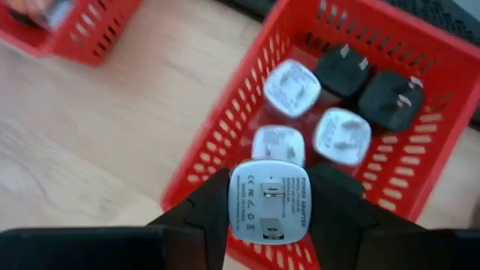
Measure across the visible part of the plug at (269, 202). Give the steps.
Actual span ≈ 2.9 cm
Edges: (269, 160), (269, 244)
Apparent span = 244 − 160 = 84 px
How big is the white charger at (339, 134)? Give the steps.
Actual span ≈ 3.0 cm
Edges: (318, 124), (368, 149)
Apparent span = √((368 − 318)² + (149 − 124)²) = 56 px
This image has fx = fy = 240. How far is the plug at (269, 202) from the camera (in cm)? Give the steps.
Distance from the camera = focal length × actual span / apparent span = 240 × 2.9 / 84 = 8.3 cm
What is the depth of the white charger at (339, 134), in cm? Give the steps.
Distance from the camera = focal length × actual span / apparent span = 240 × 3.0 / 56 = 12.9 cm
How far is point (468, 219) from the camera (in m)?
0.163
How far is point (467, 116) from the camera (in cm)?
11.7
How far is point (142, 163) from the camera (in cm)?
17.9
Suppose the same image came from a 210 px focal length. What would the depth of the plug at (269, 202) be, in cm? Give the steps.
Distance from the camera = focal length × actual span / apparent span = 210 × 2.9 / 84 = 7.2 cm
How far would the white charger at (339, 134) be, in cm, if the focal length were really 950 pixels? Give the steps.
Distance from the camera = focal length × actual span / apparent span = 950 × 3.0 / 56 = 50.9 cm
